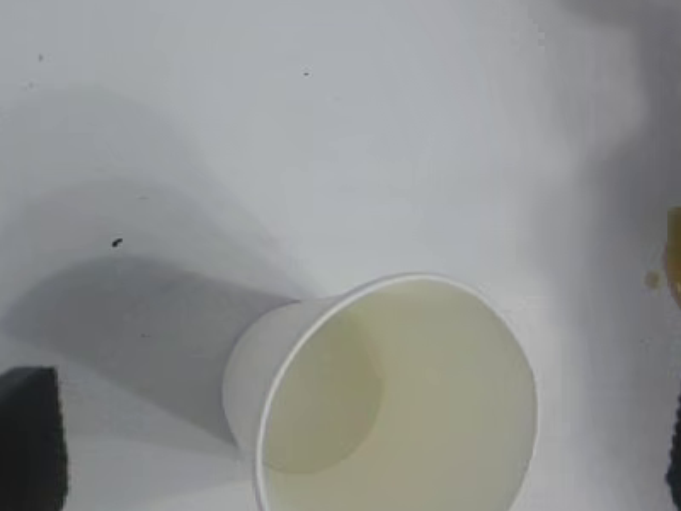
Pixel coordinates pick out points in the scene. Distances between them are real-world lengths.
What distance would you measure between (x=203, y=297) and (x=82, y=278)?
0.034 metres

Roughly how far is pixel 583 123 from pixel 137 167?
0.158 metres

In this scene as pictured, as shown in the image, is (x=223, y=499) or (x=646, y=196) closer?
(x=223, y=499)

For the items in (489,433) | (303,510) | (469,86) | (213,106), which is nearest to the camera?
(489,433)

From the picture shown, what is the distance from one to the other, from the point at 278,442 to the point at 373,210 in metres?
0.078

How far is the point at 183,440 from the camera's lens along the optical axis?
0.260m

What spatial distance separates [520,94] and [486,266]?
6.2 centimetres

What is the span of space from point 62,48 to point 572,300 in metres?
0.187

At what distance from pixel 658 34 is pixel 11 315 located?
24.5 centimetres

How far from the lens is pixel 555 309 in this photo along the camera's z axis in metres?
0.308

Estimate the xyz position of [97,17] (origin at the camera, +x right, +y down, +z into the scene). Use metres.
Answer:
(-0.069, -0.068, 0.253)

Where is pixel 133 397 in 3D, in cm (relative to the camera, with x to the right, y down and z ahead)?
(-5.9, 4.0, 25.5)

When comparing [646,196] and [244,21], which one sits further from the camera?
[646,196]

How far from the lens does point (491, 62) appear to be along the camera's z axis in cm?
29.9

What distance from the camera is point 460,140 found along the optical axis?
294 mm

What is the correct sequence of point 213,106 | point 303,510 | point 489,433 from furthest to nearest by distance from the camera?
point 213,106
point 303,510
point 489,433

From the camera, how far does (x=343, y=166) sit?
0.915 ft

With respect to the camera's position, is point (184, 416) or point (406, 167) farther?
point (406, 167)

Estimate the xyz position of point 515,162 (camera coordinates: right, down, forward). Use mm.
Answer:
(61, -32, 302)

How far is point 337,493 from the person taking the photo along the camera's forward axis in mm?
251

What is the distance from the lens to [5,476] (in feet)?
0.355

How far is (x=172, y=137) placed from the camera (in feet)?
0.853

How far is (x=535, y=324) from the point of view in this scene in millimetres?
304
